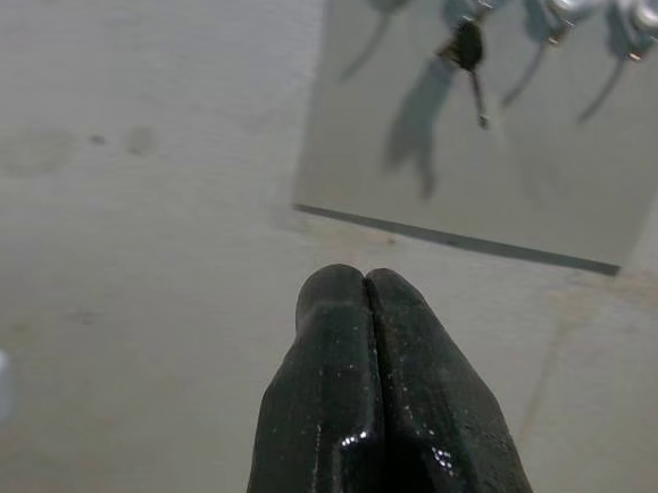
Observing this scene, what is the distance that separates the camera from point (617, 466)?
45.8 cm

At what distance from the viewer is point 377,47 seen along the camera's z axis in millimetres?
350

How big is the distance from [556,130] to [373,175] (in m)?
0.14

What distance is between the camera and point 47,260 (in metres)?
0.44

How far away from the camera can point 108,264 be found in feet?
1.42

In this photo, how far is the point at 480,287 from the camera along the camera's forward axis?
0.41 metres

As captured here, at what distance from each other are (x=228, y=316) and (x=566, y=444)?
35.5 cm

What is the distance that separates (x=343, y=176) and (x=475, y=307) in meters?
0.17

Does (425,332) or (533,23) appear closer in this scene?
(425,332)

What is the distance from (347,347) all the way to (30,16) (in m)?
0.43

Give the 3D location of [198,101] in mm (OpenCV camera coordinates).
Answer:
(-107, -119, 379)

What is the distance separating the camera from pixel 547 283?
1.317ft

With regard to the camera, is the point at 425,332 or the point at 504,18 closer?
the point at 425,332

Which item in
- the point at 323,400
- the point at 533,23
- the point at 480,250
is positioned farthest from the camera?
the point at 480,250

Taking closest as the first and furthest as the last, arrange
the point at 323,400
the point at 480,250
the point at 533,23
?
the point at 323,400 < the point at 533,23 < the point at 480,250

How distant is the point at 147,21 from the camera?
36.3 centimetres

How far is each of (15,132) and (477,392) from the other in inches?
18.13

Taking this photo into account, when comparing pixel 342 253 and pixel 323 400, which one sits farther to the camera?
pixel 342 253

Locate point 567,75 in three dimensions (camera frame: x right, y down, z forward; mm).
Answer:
(177, -127, 344)

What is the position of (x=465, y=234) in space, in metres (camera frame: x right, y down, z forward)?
(0.115, -0.010, 0.390)

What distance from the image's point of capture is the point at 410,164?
1.229ft

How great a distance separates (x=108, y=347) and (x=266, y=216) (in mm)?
218

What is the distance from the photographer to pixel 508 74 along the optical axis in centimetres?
34.6
